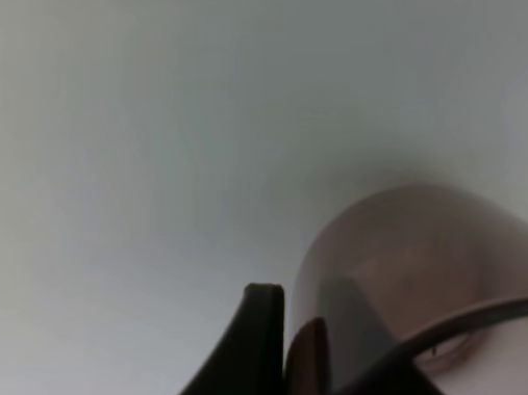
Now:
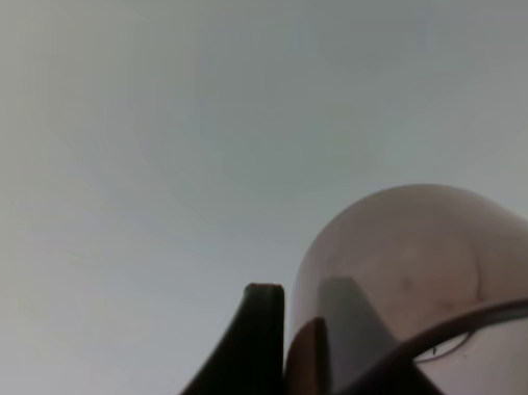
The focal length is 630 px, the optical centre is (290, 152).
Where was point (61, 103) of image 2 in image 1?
out of view
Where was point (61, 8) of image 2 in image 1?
out of view
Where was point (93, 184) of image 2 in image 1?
[14, 291]
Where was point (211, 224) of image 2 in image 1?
[191, 349]
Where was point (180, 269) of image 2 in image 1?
out of view
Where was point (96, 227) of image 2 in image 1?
[20, 353]
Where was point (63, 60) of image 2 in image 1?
out of view
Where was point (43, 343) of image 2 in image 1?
out of view
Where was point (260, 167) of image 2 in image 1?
[264, 266]
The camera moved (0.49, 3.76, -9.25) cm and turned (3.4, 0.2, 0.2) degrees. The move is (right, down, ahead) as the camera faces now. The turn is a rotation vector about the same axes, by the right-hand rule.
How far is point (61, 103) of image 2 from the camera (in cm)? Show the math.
In image 1: out of view, so can't triangulate
Estimated depth ≈ 27.2 cm
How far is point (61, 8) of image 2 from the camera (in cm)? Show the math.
In image 1: out of view, so can't triangulate
Estimated depth ≈ 27.0 cm
